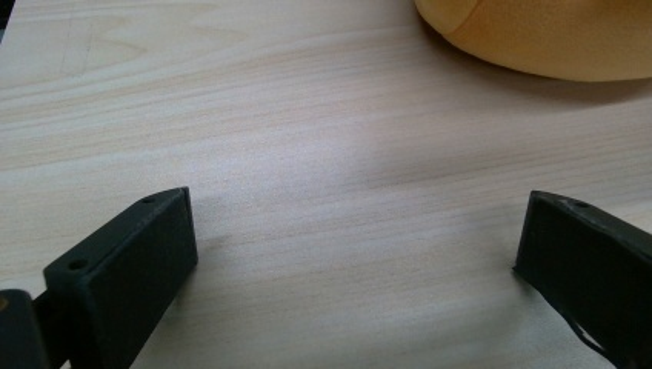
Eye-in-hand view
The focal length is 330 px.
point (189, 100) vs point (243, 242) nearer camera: point (243, 242)
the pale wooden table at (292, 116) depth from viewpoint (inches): 5
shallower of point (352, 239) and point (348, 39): point (352, 239)
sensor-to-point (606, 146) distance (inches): 5
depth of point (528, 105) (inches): 5
